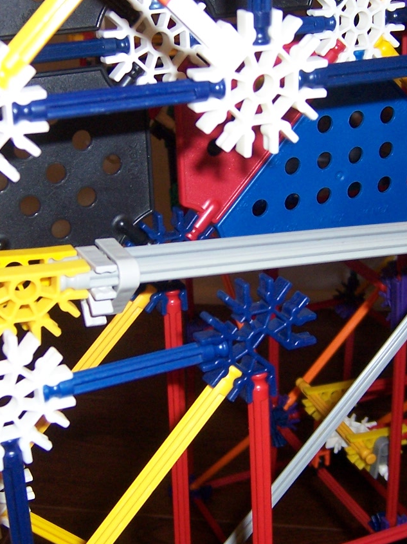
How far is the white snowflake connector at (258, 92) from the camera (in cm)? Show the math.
Opposite edges: (247, 11), (247, 157)
Physical size ≈ 3.7 cm
Apparent size = 157 - 11 = 146 px
Focal length ≈ 950 px
Distance = focal length * physical size / apparent size = 950 * 3.7 / 146 = 24.1 cm
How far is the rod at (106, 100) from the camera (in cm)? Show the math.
Opposite edges: (14, 110), (225, 88)
Physical size ≈ 5.2 cm
Apparent size = sqrt((225 - 14)^2 + (110 - 88)^2) = 212 px
Distance = focal length * physical size / apparent size = 950 * 5.2 / 212 = 23.3 cm
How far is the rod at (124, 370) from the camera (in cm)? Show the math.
Opposite edges: (43, 391), (226, 346)
Physical size ≈ 5.2 cm
Apparent size = sqrt((226 - 43)^2 + (391 - 346)^2) = 188 px
Distance = focal length * physical size / apparent size = 950 * 5.2 / 188 = 26.3 cm
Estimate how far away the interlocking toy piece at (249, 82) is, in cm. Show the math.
Opposite edges: (247, 10), (247, 157)
Physical size ≈ 3.7 cm
Apparent size = 157 - 10 = 147 px
Distance = focal length * physical size / apparent size = 950 * 3.7 / 147 = 23.9 cm
